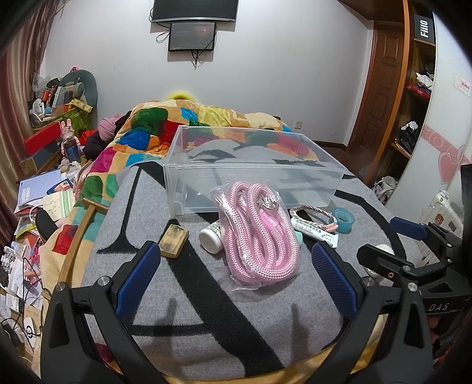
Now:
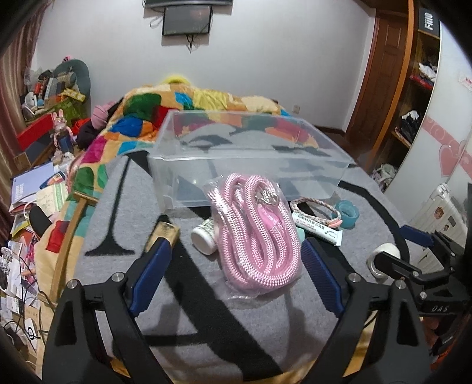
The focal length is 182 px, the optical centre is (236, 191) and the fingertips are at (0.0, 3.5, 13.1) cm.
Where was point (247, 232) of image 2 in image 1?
[250, 232]
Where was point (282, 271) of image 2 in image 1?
[281, 267]
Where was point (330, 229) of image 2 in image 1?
[327, 233]
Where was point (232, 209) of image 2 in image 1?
[236, 212]
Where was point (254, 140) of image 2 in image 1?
[257, 155]
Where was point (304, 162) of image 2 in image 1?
[303, 174]
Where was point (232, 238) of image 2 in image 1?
[237, 237]
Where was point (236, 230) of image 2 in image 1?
[240, 231]
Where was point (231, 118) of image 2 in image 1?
[235, 134]
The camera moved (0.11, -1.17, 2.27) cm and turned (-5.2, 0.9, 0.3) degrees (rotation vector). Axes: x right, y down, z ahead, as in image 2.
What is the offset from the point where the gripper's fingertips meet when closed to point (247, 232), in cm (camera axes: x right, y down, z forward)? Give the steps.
Same point in image 1: (250, 232)
Lens distortion: small
With the camera's turn undone = (250, 232) rotated by (5.2, -0.9, -0.3) degrees = (247, 215)
Parallax in y = 215 - 232 = -17 px
Pixels from centre = 215 - 191 = 24 px
Depth = (focal length · move down - pixels from centre · move ahead) / parallax = (182 · (-1.17) - 24 · 2.27) / (-17) = (-212.94 - 54.48) / (-17) = -267.42 / (-17) = 15.7 cm
Right of the camera = (x - centre x) · depth / focal length = (247 - 236) · 15.7 / 182 = 0.9 cm
Down from the camera = (y - centre y) · depth / focal length = (232 - 191) · 15.7 / 182 = 3.5 cm
Offset = (right, down, depth) - fingertips = (0.9, 3.5, 15.7) - (0.0, 3.5, 13.1) = (0.9, 0.0, 2.6) cm
Between the fingers? no
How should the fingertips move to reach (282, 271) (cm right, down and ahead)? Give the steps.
Same point in image 1: (281, 267)
Lens distortion: small
With the camera's turn undone = (281, 267) rotated by (5.2, -0.9, -0.3) degrees = (277, 248)
Parallax in y = 248 - 271 = -23 px
Pixels from centre = 248 - 191 = 57 px
Depth = (focal length · move down - pixels from centre · move ahead) / parallax = (182 · (-1.17) - 57 · 2.27) / (-23) = (-212.94 - 129.39) / (-23) = -342.33 / (-23) = 14.9 cm
Right of the camera ≈ 4.2 cm
Down from the camera ≈ 7.2 cm
Offset = (right, down, depth) - fingertips = (4.2, 7.2, 14.9) - (0.0, 3.5, 13.1) = (4.2, 3.7, 1.8) cm
Between the fingers? no
